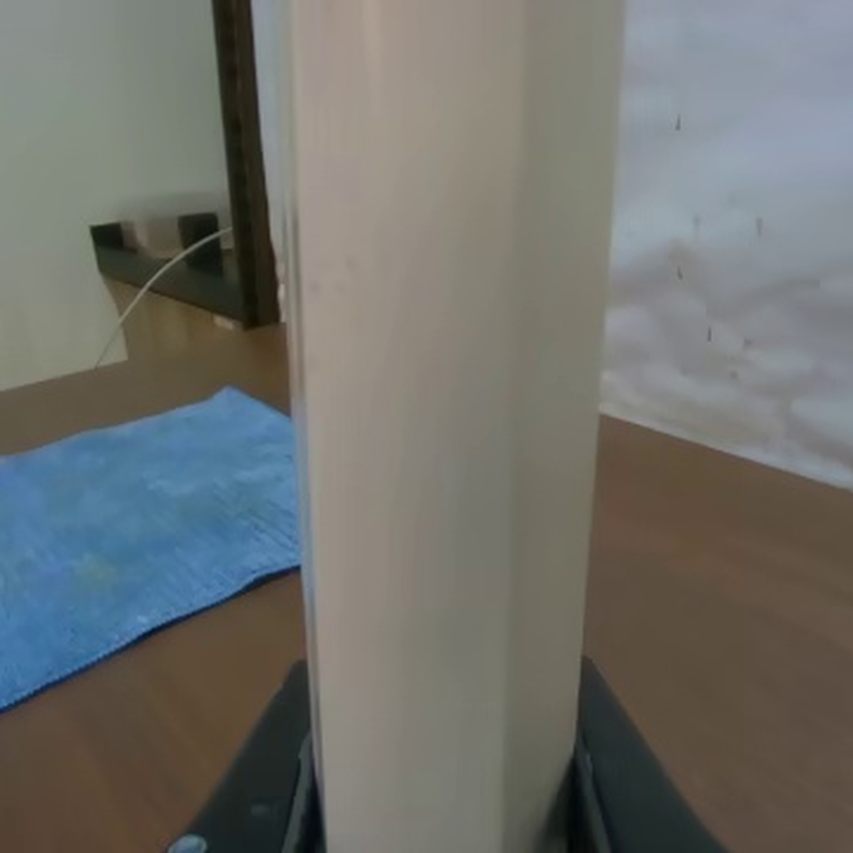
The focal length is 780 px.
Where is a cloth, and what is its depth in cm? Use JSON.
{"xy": [17, 565], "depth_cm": 45.2}
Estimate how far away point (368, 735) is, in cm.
6.8
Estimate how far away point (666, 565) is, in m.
0.411
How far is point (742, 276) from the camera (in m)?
0.492
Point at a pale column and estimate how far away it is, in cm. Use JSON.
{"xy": [453, 91], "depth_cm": 5.4}
